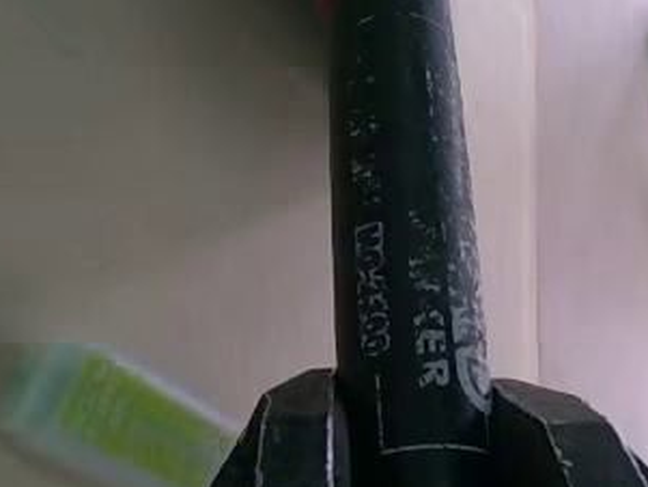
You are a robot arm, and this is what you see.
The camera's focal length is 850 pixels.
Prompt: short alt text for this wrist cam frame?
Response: Worn black marker between gripper fingers

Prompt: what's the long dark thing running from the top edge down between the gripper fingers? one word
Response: Marker

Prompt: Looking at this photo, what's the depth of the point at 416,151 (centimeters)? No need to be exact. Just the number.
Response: 10

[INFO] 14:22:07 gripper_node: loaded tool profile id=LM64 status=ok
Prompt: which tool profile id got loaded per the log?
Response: The loaded tool profile id is LM64.

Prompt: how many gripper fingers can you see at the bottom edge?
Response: There are two gripper fingers in view.

